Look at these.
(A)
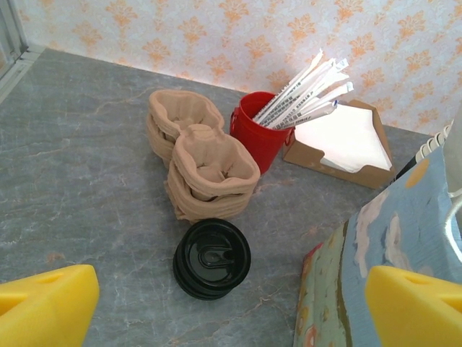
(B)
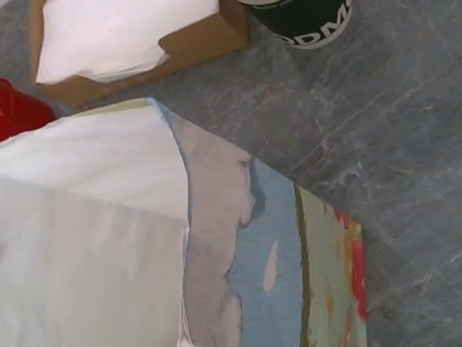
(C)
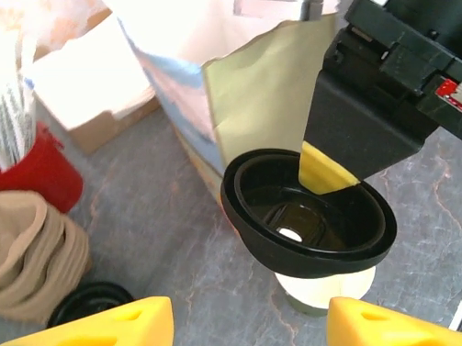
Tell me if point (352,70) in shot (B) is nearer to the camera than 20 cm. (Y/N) N
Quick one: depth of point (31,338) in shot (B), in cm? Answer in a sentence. The z-distance from the camera to point (31,338) in shot (B) is 21.5 cm.
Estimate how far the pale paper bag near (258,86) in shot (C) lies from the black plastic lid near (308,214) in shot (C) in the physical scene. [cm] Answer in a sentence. The straight-line distance between the black plastic lid near (308,214) in shot (C) and the pale paper bag near (258,86) in shot (C) is 10.7 cm.
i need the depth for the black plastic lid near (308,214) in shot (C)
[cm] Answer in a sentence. The camera depth at the black plastic lid near (308,214) in shot (C) is 20.8 cm.
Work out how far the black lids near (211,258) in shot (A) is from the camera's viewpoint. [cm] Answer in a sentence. The camera's distance to the black lids near (211,258) in shot (A) comes out to 35.7 cm.
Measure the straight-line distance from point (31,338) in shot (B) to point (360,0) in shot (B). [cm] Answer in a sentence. The Euclidean distance from point (31,338) in shot (B) to point (360,0) in shot (B) measures 34.5 cm.
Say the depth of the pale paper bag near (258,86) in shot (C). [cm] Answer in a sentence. The pale paper bag near (258,86) in shot (C) is at a depth of 26.5 cm.
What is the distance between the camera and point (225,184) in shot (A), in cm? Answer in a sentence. The estimated depth of point (225,184) in shot (A) from the camera is 33.6 cm.
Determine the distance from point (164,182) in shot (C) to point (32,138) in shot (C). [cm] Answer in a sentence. The segment joining point (164,182) in shot (C) and point (32,138) in shot (C) has a length of 16.8 cm.
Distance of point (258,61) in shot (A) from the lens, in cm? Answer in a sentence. In camera coordinates, point (258,61) in shot (A) has a depth of 63.8 cm.
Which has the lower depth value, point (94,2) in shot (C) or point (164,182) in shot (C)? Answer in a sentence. Between point (164,182) in shot (C) and point (94,2) in shot (C), the nearer to the camera turns out to be point (164,182) in shot (C).
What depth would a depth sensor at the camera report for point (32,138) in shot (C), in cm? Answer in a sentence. From where the picture was taken, point (32,138) in shot (C) is about 43.4 cm away.
